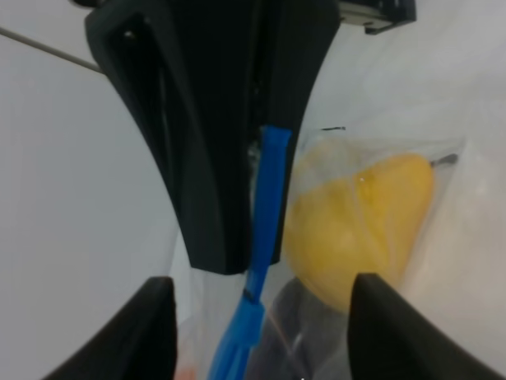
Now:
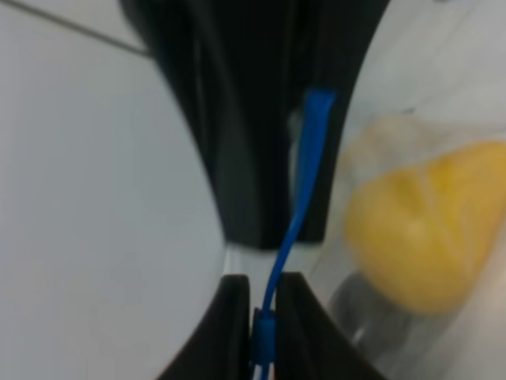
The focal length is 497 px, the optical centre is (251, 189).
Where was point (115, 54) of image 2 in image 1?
[57, 69]
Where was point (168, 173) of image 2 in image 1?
[112, 188]
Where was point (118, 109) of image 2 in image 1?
[61, 124]
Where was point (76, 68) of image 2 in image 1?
[16, 82]
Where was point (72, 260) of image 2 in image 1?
[14, 278]
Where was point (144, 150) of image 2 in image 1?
[88, 165]
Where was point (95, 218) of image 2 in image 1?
[38, 235]
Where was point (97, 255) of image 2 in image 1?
[40, 272]
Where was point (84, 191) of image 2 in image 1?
[26, 208]
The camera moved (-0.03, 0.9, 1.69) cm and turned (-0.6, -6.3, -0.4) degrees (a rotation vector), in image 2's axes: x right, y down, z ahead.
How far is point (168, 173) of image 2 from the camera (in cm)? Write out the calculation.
In image 1: (112, 188)
Lens distortion: small
Corrected for the turn = (112, 188) rotated by (0.6, 6.3, 0.4) degrees = (169, 182)
Disparity in y = 182 - 173 = 9 px, too small to triangulate
Estimated depth ~ 49.5 cm
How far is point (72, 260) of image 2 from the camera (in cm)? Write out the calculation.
In image 1: (14, 278)
Lens distortion: small
Corrected for the turn = (14, 278) rotated by (0.6, 6.3, 0.4) degrees = (78, 267)
Disparity in y = 267 - 260 = 7 px, too small to triangulate
Estimated depth ~ 43.2 cm
